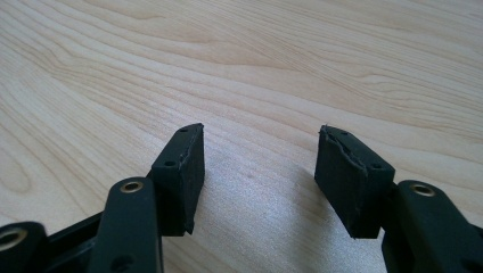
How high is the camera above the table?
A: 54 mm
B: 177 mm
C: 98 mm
C: 98 mm
